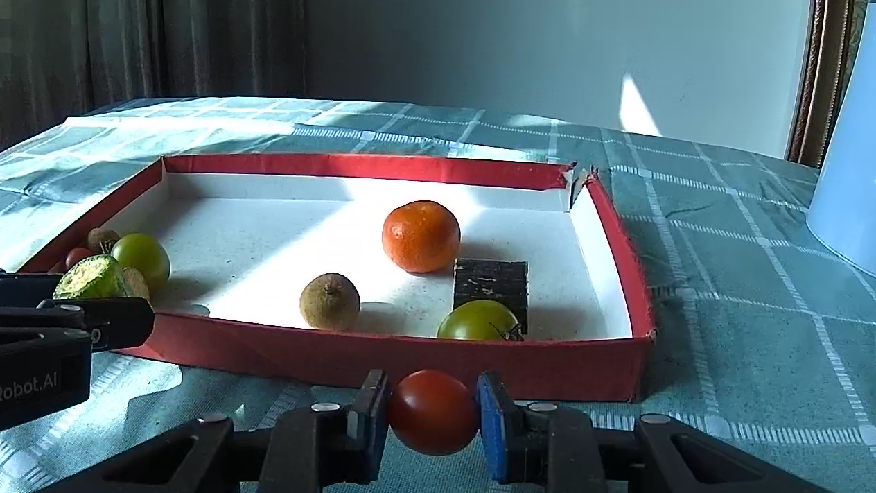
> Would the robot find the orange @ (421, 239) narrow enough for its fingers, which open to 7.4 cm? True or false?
True.
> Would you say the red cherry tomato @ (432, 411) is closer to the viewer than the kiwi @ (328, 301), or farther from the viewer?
closer
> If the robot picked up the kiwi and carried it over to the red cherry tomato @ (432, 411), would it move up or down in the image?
down
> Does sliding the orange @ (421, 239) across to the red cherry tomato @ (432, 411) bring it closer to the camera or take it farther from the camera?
closer
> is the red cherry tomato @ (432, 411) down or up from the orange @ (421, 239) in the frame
down
